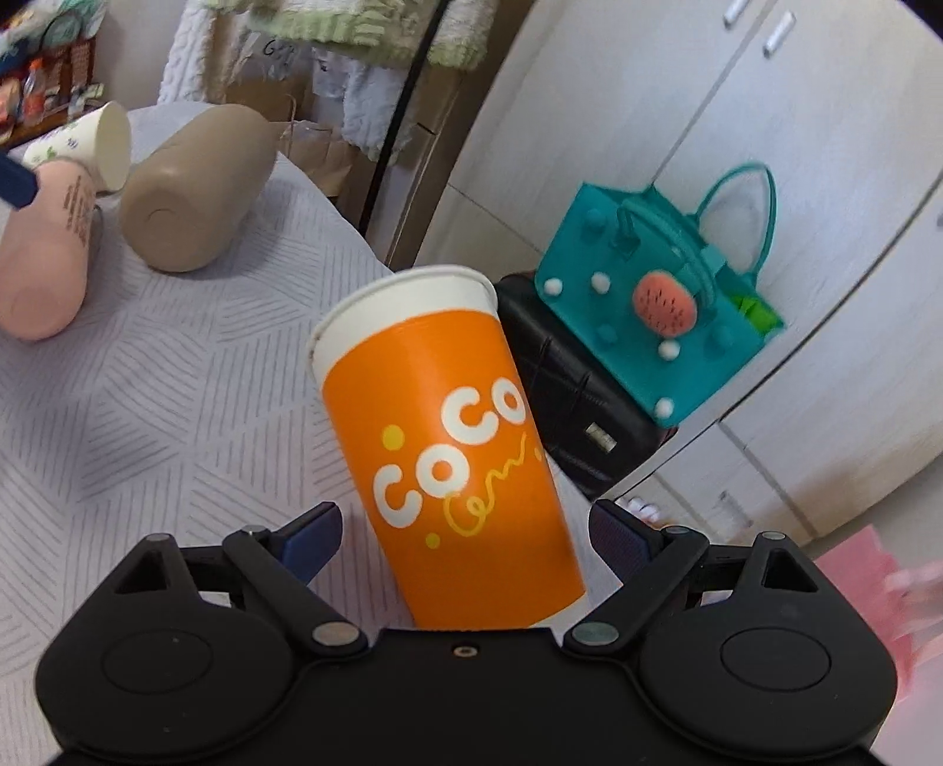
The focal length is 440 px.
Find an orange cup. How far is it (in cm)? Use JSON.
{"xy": [414, 370], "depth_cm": 14.1}
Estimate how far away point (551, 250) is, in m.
0.564
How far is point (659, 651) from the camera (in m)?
0.050
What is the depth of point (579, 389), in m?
0.587
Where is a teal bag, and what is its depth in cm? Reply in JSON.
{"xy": [630, 275], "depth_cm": 49.3}
